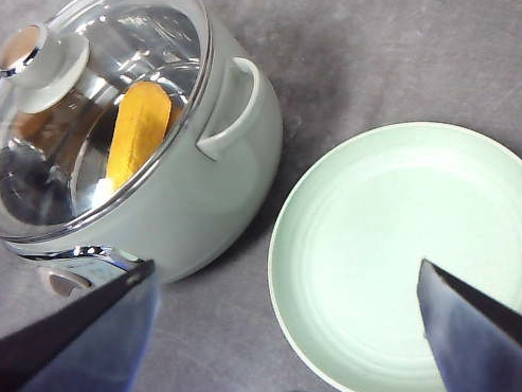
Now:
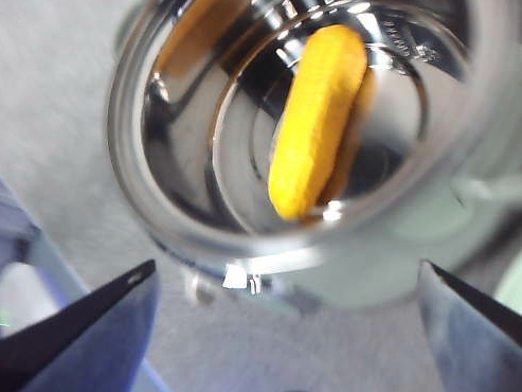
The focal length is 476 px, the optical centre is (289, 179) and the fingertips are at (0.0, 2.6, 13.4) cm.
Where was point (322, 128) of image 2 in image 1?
[137, 149]
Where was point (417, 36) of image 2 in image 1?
[190, 77]
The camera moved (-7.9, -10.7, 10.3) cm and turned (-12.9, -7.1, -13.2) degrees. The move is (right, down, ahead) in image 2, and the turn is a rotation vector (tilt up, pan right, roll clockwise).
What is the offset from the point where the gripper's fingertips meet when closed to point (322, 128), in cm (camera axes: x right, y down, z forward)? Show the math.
Same point in image 1: (137, 149)
Lens distortion: small
Corrected for the turn = (137, 149) rotated by (12.9, 7.1, 13.2) degrees = (217, 13)
Disparity in y = 13 - 128 = -115 px
Pixels from centre = 13 - 179 = -166 px
Depth = (focal length * move down - pixels from centre * move ahead) / disparity = (476 * (-10.7) - (-166) * 10.3) / (-115) = (-5093.2 - (-1709.8)) / (-115) = -3383.4 / (-115) = 29.4 cm
Right of the camera = (x - centre x) * depth / focal length = (322 - 289) * 29.4 / 476 = 2.0 cm
Down from the camera = (y - centre y) * depth / focal length = (128 - 179) * 29.4 / 476 = -3.1 cm
From the fingertips = (right, down, depth) - fingertips = (2.0, -3.1, 29.4) - (0.0, 2.6, 13.4) = (2.0, -5.7, 16.0) cm
Between the fingers? no
